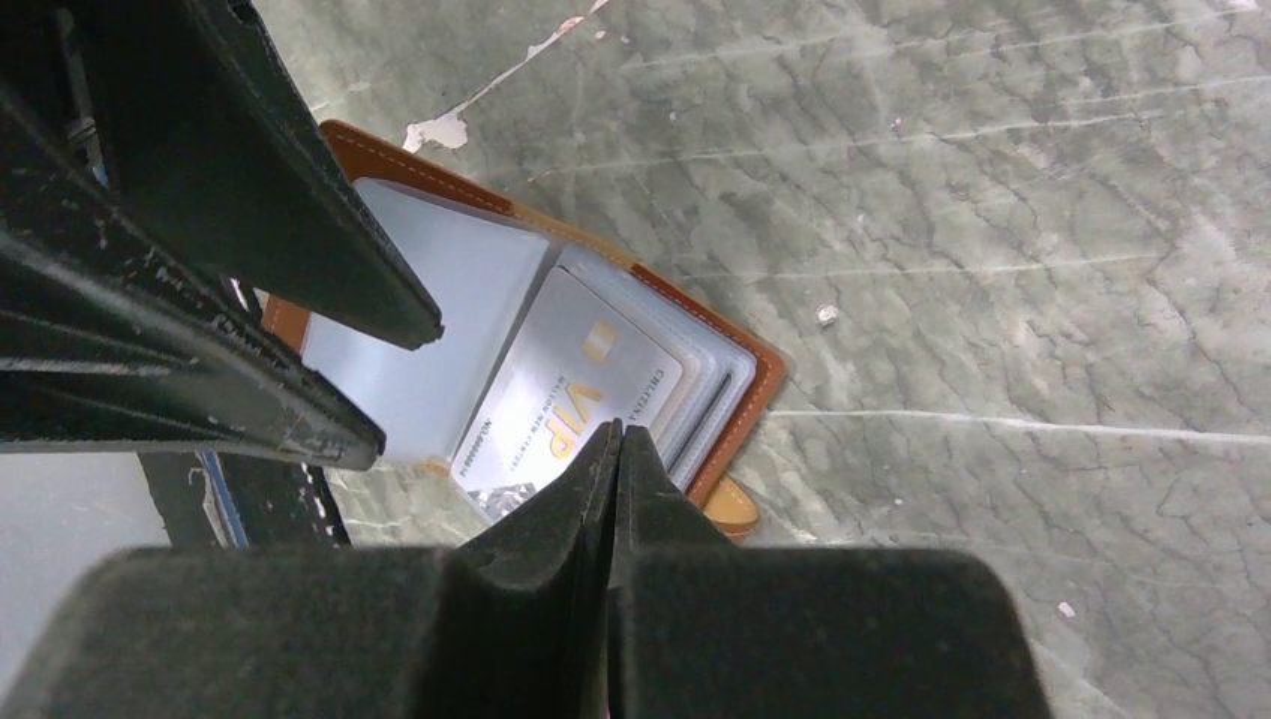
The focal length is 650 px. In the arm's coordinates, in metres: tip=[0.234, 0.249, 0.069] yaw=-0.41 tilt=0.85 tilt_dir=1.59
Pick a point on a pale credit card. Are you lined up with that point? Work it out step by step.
Pale credit card: pixel (589, 373)
Spot straight below the gripper: (683, 409)
Gap right in the image: about -0.030 m
Gap up in the image: about 0.009 m
Image right, in the arm's axes = (cos(yaw), sin(yaw)) = (cos(-0.41), sin(-0.41)) = (0.917, -0.399)
Image up, in the arm's axes = (-sin(yaw), cos(yaw)) = (0.399, 0.917)
Move = gap right * image right + gap up * image up = -0.030 * (0.917, -0.399) + 0.009 * (0.399, 0.917) = (-0.024, 0.020) m
Target = tip + move = (0.234, 0.249) + (-0.024, 0.020) = (0.210, 0.269) m
Length of the move = sqrt((-0.024)^2 + 0.020^2) = 0.031 m
Lined up (within 0.02 m)? 0.031 >= 0.02, so no
